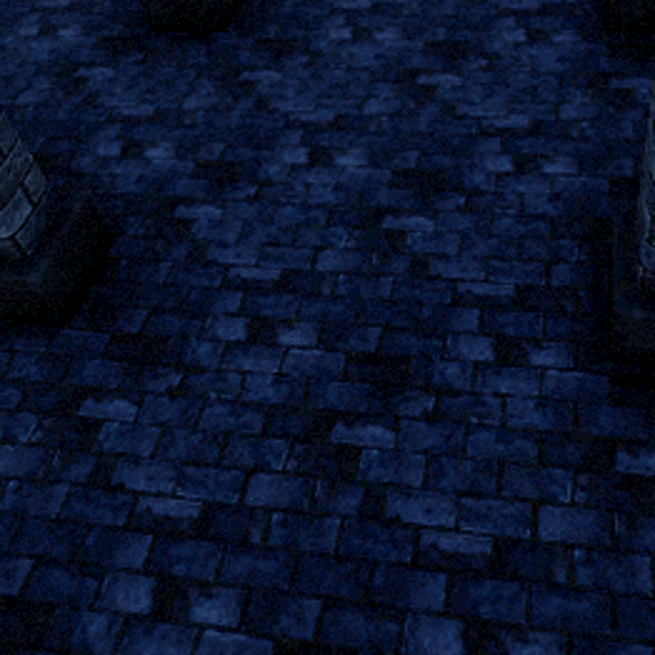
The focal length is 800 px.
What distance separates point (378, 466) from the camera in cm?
442

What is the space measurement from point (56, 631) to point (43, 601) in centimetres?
17

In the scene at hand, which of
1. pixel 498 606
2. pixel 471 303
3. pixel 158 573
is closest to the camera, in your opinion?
pixel 498 606

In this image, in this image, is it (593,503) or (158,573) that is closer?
(593,503)

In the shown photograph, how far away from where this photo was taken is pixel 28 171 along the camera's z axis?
4.84 m

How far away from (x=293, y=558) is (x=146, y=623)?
73 cm

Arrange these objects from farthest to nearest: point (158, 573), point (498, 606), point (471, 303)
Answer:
point (471, 303) > point (158, 573) > point (498, 606)

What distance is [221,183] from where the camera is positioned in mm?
5817

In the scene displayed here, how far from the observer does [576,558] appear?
3.96 meters

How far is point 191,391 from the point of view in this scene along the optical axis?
193 inches

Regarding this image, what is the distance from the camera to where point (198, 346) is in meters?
5.07

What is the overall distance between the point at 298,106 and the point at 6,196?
2350mm

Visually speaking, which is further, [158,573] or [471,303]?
[471,303]

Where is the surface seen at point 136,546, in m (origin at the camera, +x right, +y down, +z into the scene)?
(-0.92, 1.03, 4.47)

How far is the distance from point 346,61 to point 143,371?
301cm

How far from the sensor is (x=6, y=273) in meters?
4.99

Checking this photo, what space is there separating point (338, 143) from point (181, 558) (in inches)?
117

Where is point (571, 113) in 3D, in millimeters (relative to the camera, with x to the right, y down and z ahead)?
(1803, -1579, 5556)

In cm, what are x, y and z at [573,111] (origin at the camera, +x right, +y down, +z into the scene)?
(183, -160, 556)

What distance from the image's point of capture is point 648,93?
5.52 meters

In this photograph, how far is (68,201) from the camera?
5.24 meters

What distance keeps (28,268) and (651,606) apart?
12.4 feet
